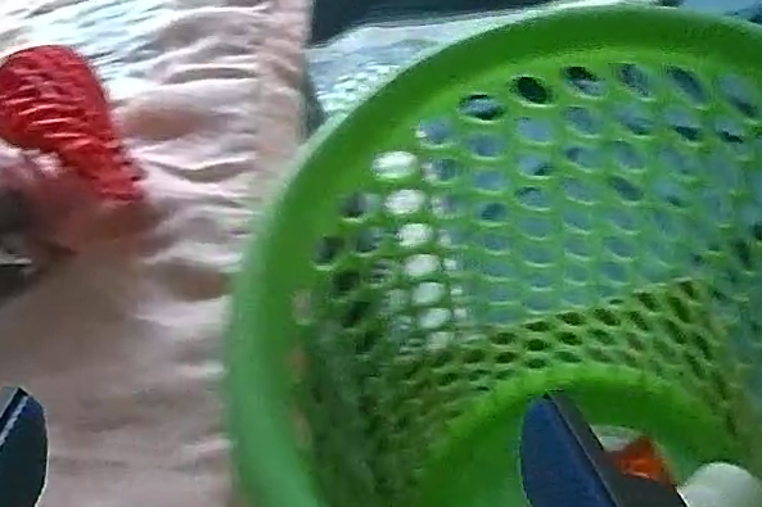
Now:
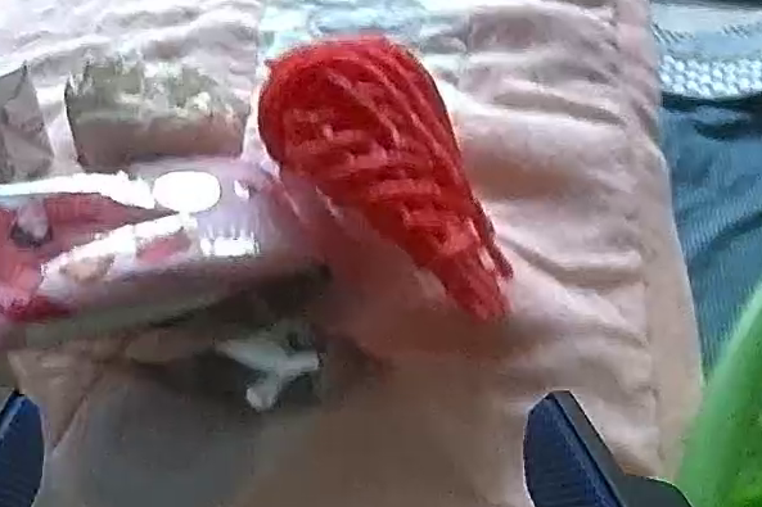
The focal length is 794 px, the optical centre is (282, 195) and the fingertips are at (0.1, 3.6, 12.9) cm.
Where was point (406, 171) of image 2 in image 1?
[56, 113]
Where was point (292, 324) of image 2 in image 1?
[12, 238]
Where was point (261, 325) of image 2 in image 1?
out of view
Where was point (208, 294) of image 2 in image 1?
out of view
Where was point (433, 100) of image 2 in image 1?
[88, 73]
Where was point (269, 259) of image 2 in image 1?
out of view
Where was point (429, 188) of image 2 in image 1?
[72, 121]
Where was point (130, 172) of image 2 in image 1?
out of view
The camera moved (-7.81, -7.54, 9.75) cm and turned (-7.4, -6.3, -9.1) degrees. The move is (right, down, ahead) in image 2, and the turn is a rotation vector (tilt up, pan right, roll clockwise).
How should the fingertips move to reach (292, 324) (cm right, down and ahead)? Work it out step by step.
Match in image 1: (12, 238)
Lens distortion: small
Corrected for the turn = (12, 238) rotated by (7.4, 6.3, 9.1) degrees = (110, 100)
Disparity in y = 100 - 324 = -224 px
Pixels from centre = 100 - 195 = -95 px
Depth = (focal length * move down - pixels from centre * move ahead) / disparity = (794 * (-7.54) - (-95) * 9.75) / (-224) = (-5986.76 - (-926.25)) / (-224) = -5060.51 / (-224) = 22.6 cm
Right of the camera = (x - centre x) * depth / focal length = (292 - 282) * 22.6 / 794 = 0.3 cm
Down from the camera = (y - centre y) * depth / focal length = (324 - 195) * 22.6 / 794 = 3.7 cm
From the fingertips = (right, down, depth) - fingertips = (0.3, 3.7, 22.6) - (0.1, 3.6, 12.9) = (0.2, 0.1, 9.7) cm
Would the fingertips close on that exact spot? no
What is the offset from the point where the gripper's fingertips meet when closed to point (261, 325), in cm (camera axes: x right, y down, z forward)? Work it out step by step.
Match in image 1: out of view, so can't triangulate
Depth by eye ≈ 22.5 cm
Right of the camera = (x - centre x) * depth / focal length = (261 - 282) * 22.5 / 794 = -0.6 cm
Down from the camera = (y - centre y) * depth / focal length = (325 - 195) * 22.5 / 794 = 3.7 cm
From the fingertips = (right, down, depth) - fingertips = (-0.6, 3.7, 22.5) - (0.1, 3.6, 12.9) = (-0.7, 0.1, 9.6) cm
Would the fingertips close on that exact spot? no
